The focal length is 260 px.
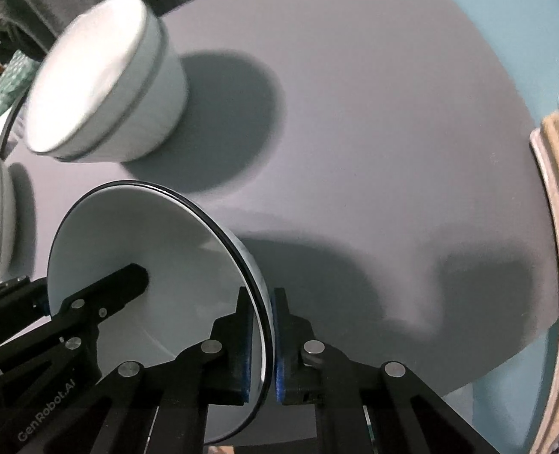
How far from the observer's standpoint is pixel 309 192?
0.625ft

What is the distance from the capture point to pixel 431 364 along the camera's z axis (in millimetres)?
175

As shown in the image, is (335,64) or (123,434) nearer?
(123,434)

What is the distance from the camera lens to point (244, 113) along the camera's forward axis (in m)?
0.196

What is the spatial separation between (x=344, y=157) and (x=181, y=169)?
130mm

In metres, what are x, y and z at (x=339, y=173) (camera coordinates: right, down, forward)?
(0.044, -0.040, 0.188)

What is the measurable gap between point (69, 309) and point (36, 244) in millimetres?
255

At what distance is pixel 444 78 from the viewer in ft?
0.583

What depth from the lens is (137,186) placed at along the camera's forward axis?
0.325 feet

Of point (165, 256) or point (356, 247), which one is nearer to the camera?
point (165, 256)

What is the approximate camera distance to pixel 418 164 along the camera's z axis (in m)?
0.181

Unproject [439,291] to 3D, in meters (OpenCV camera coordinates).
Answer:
(0.129, 0.051, 0.177)

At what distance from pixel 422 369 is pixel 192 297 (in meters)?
0.195

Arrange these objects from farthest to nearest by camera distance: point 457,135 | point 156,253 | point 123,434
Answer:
point 457,135 > point 156,253 > point 123,434

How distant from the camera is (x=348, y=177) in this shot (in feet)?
0.615

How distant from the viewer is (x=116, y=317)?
0.429 ft

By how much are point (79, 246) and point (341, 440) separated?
0.457 ft

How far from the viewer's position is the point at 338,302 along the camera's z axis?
0.186m

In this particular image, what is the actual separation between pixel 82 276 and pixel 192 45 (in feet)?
0.743

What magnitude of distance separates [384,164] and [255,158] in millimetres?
99

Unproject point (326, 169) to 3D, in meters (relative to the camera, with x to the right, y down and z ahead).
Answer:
(0.035, -0.042, 0.189)

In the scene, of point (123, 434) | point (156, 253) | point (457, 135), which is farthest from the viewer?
point (457, 135)

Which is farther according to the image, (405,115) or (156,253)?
(405,115)
